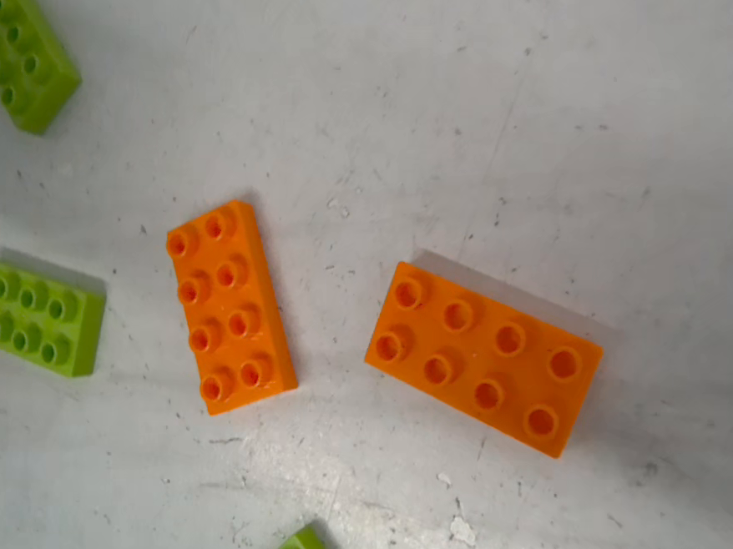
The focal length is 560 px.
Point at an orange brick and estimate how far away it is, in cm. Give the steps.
Position in the image: (458, 345)
Edges: (380, 316), (582, 404)
Size in pixels = √((582 - 380)² + (404 - 316)²) = 220 px
Real size ≈ 6.3 cm
Depth = focal length · real size / size in pixels = 560 · 6.3 / 220 = 16.0 cm
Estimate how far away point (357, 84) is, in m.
0.188
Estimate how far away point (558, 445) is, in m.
0.153
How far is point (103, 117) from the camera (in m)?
0.226
